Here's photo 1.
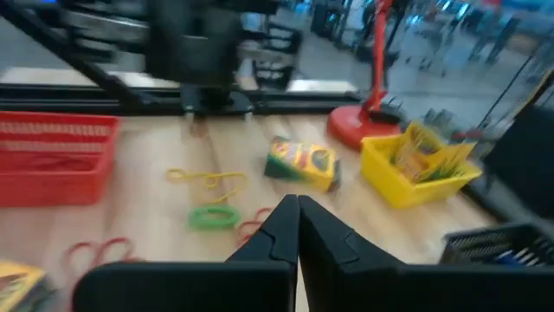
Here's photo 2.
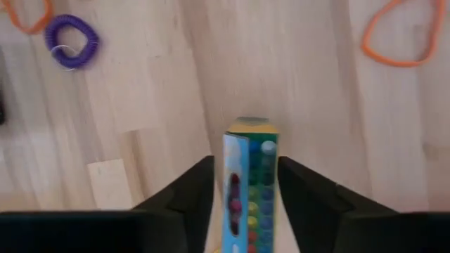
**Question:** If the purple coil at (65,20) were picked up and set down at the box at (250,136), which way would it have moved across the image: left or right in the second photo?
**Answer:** right

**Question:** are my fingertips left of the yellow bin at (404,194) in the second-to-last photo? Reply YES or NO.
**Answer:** YES

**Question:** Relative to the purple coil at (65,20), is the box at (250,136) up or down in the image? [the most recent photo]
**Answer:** down

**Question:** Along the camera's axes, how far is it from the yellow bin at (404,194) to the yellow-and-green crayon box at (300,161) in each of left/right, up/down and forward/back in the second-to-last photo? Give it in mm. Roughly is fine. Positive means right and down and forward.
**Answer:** (-138, -44, 29)

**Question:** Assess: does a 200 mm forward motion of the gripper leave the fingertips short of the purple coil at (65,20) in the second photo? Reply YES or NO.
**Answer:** NO

